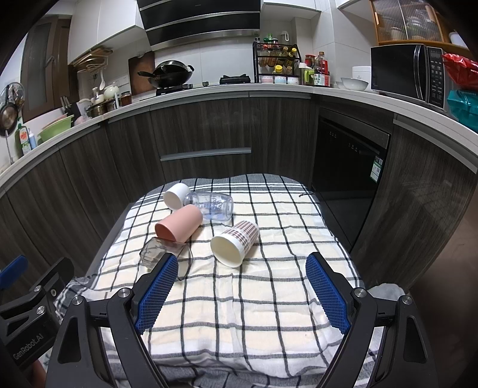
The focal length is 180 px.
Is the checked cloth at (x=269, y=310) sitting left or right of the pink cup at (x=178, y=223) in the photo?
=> right
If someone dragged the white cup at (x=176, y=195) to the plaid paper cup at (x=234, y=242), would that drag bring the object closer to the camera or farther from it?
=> closer
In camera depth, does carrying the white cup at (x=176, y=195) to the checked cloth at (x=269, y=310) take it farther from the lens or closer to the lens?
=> closer
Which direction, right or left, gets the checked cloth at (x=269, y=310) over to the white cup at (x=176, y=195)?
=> left
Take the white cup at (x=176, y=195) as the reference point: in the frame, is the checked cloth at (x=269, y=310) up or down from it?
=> down
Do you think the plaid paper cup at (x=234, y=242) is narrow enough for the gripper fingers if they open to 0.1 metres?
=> Yes.
